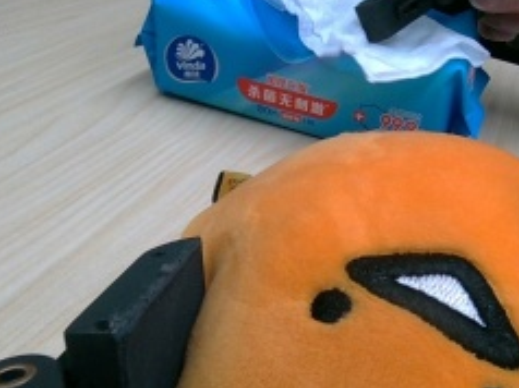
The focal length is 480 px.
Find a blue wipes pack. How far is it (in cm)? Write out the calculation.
Location: (234, 62)
Endpoints: (148, 15), (482, 110)
Apparent size = sqrt((482 - 148)^2 + (110 - 15)^2) = 347 px
Actual size ≈ 20.4 cm
Depth = focal length * actual size / apparent size = 480 * 20.4 / 347 = 28.2 cm
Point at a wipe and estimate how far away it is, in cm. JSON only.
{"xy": [404, 57], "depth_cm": 25.3}
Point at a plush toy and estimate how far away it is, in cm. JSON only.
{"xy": [380, 376], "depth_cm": 6.8}
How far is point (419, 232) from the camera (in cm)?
8.2
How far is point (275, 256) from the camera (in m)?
0.08
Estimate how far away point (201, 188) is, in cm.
24.3
